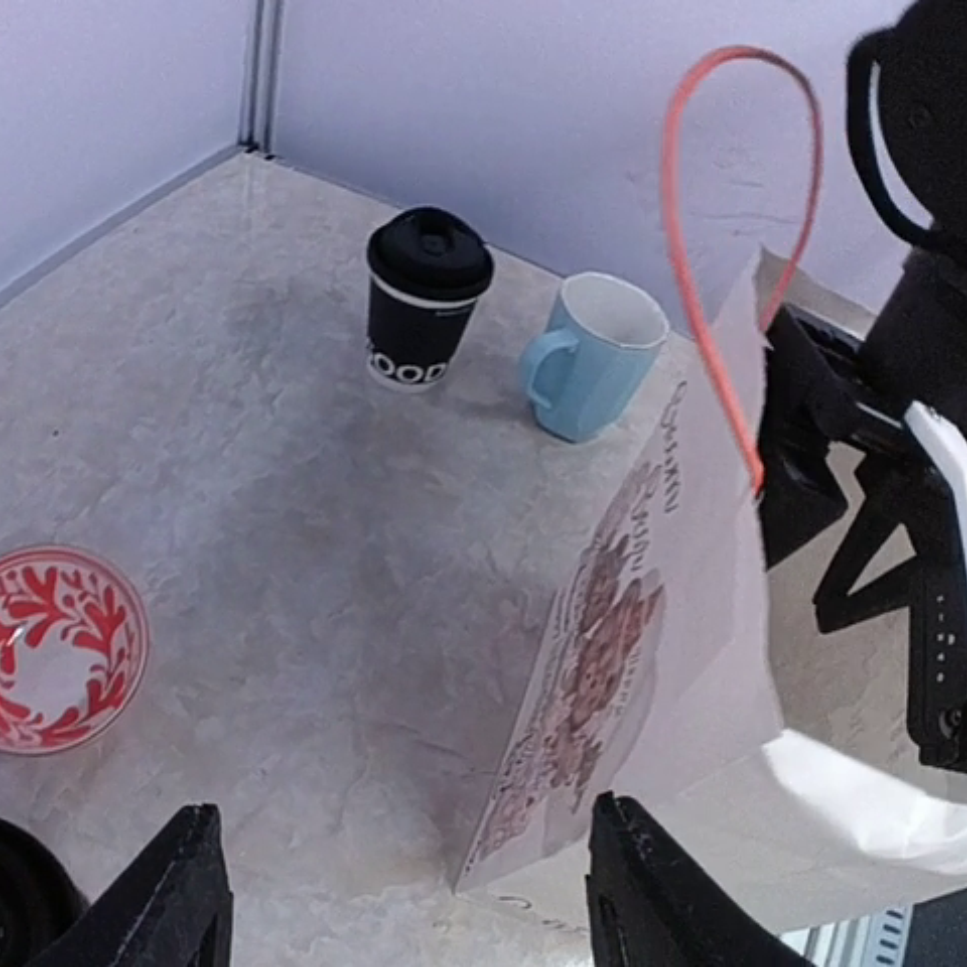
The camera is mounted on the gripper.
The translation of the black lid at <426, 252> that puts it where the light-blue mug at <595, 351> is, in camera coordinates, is 112 mm right, 68 mm down and 6 mm back.
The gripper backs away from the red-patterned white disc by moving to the right.
